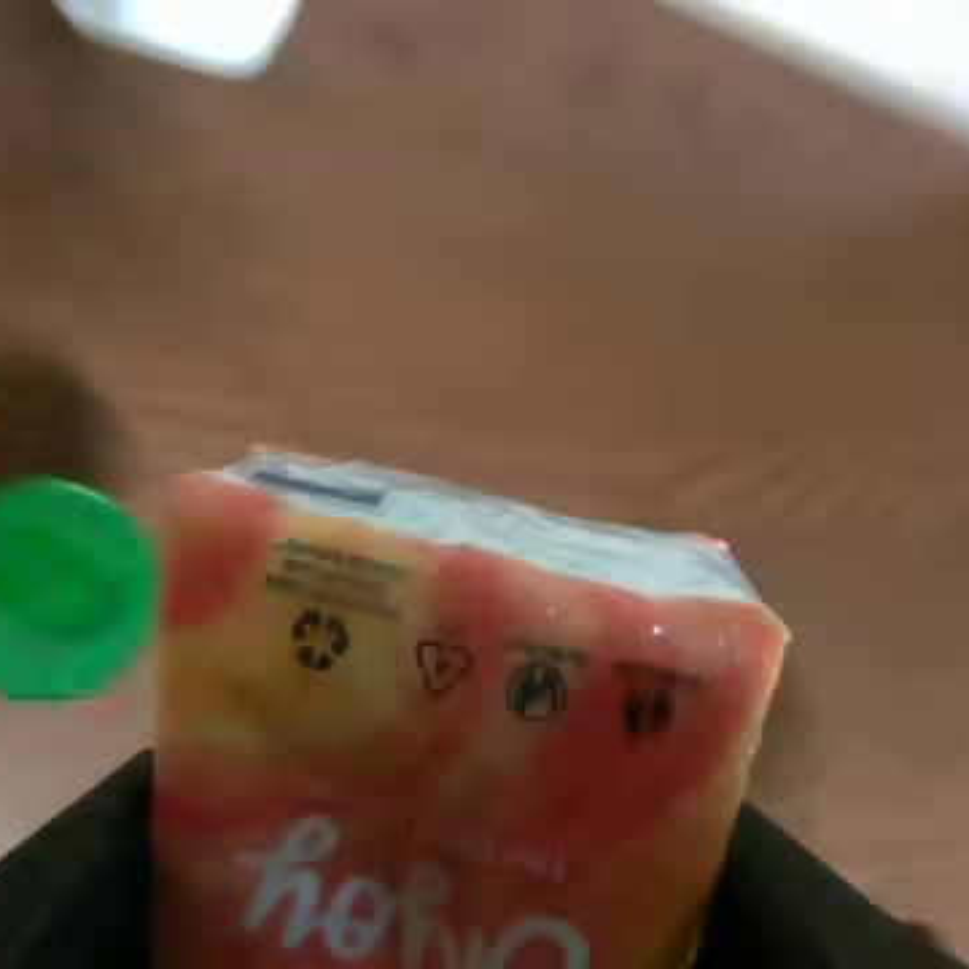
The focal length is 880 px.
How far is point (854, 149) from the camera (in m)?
0.641
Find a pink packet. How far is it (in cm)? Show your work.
Pixel: (464, 703)
Endpoints: (160, 706), (757, 742)
Size in the image = sqrt((757 - 160)^2 + (742 - 706)^2) = 598 px
Actual size ≈ 5.0 cm
Distance from the camera = focal length * actual size / size in the image = 880 * 5.0 / 598 = 7.4 cm
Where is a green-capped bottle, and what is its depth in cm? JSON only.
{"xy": [39, 590], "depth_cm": 25.2}
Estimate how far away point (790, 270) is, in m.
0.586
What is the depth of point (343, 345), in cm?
40.4
